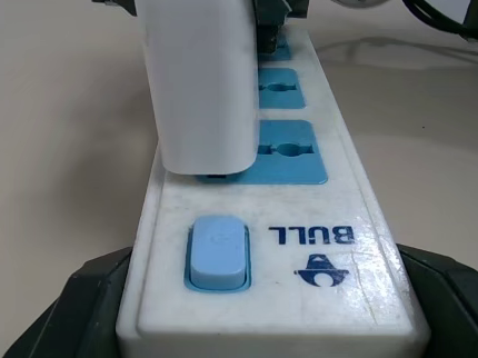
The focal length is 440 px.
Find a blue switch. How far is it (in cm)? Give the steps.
Location: (219, 249)
Endpoints: (188, 253), (248, 253)
Size in pixels = 248 - 188 = 60 px
True size: about 1.2 cm
Distance from the camera = focal length * true size / size in pixels = 440 * 1.2 / 60 = 8.8 cm
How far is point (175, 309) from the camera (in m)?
0.078
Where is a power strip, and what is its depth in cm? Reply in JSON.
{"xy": [327, 318], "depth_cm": 7.8}
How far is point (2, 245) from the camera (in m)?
0.137
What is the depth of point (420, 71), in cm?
24.9
